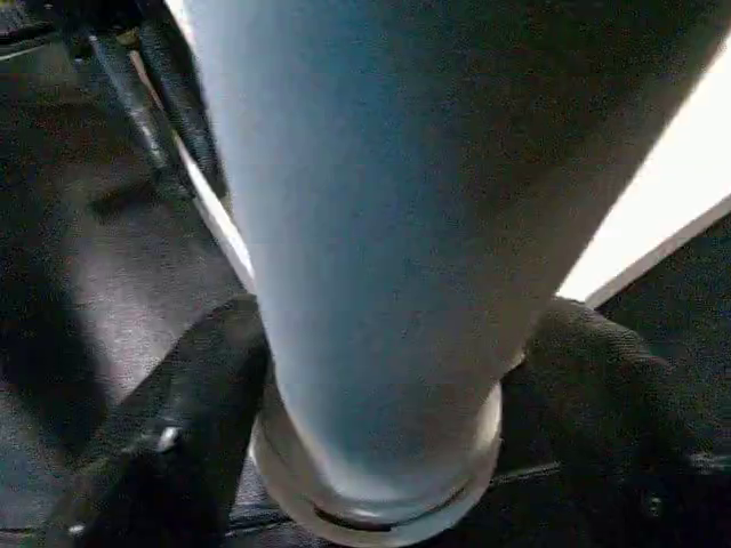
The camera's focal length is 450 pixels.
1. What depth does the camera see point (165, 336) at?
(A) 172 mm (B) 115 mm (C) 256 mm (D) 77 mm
A
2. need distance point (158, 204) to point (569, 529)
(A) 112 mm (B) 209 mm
B
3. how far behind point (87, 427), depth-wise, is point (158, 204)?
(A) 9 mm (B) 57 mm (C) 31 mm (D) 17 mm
B
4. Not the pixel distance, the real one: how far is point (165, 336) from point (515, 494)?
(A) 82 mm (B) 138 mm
B
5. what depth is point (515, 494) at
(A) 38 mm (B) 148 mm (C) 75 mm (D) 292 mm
B
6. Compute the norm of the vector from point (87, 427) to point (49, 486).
19 mm.
